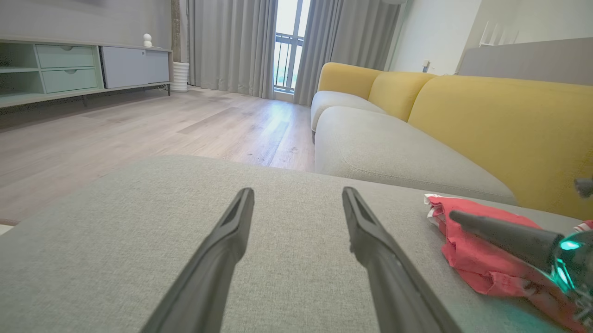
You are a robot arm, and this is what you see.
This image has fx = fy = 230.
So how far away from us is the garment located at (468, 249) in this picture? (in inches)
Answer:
9.0 in.
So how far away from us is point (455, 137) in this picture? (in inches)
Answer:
41.4 in.
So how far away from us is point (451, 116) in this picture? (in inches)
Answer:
43.6 in.
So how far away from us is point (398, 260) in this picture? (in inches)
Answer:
2.7 in.
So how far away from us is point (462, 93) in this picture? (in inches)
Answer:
42.0 in.
